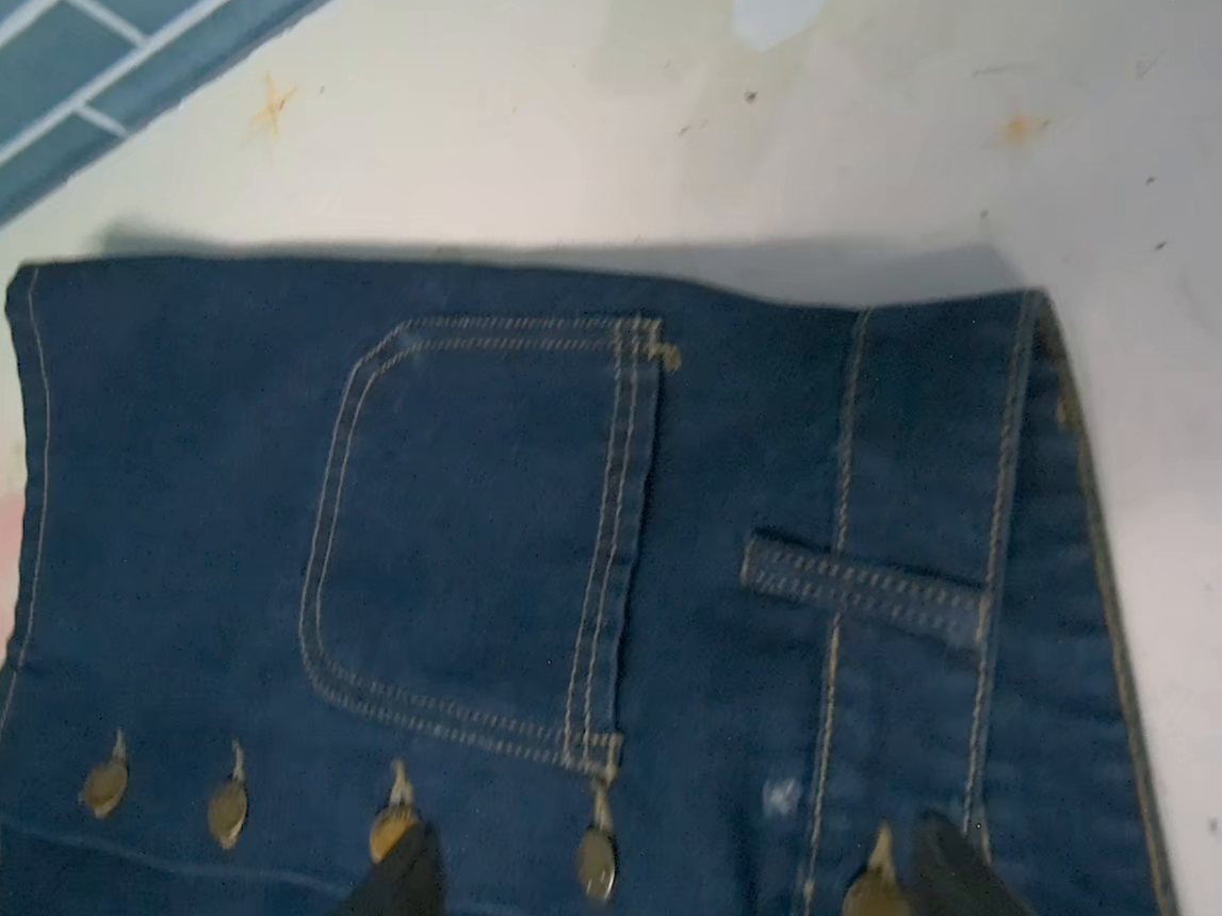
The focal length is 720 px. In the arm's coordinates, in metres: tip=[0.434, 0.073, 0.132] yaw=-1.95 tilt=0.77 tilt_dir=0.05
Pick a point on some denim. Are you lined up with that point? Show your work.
Denim: at (544, 535)
Where the gripper would land if it went straight down: (814, 723)
Offset right in the image: about -0.085 m
Offset up in the image: about 0.049 m
Image right, in the arm's axes = (cos(yaw), sin(yaw)) = (cos(-1.95), sin(-1.95)) = (-0.370, -0.929)
Image up, in the arm's axes = (-sin(yaw), cos(yaw)) = (0.929, -0.370)
Move = offset right * image right + offset up * image up = -0.085 * (-0.370, -0.929) + 0.049 * (0.929, -0.370) = (0.077, 0.061) m
Target = tip + move = (0.434, 0.073) + (0.077, 0.061) = (0.511, 0.134) m
Length of the move = sqrt(0.077^2 + 0.061^2) = 0.098 m
Lined up (within 0.02 m)? 0.098 >= 0.02, so no
